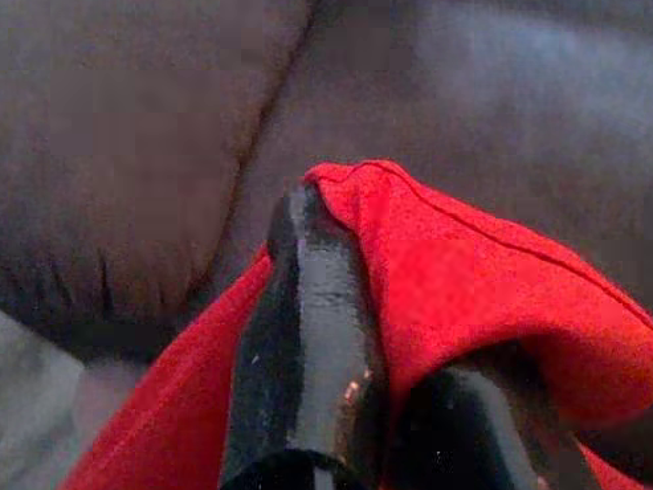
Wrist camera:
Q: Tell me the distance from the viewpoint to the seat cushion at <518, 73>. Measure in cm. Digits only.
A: 42.4
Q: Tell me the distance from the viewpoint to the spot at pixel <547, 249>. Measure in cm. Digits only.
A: 6.5
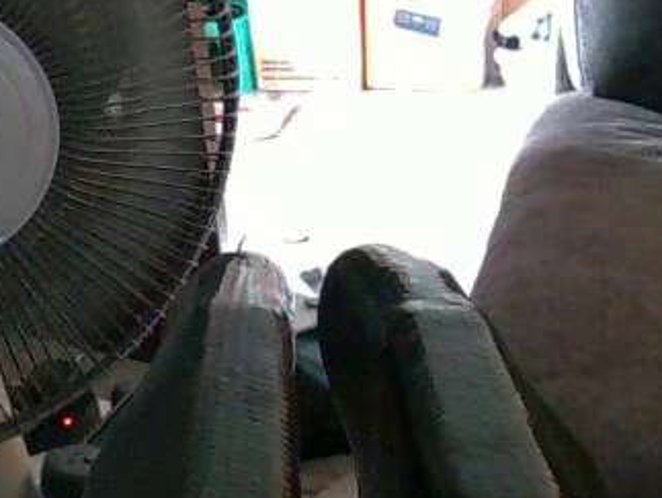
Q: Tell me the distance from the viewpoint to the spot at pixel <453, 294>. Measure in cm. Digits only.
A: 8.5
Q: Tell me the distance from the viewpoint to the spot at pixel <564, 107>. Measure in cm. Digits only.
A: 87.6
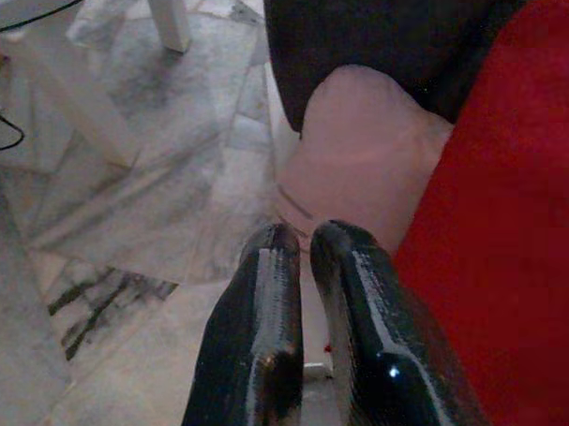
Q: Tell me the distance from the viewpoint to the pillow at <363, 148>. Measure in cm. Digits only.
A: 44.5
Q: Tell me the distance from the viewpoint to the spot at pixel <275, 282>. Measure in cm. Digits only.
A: 7.0
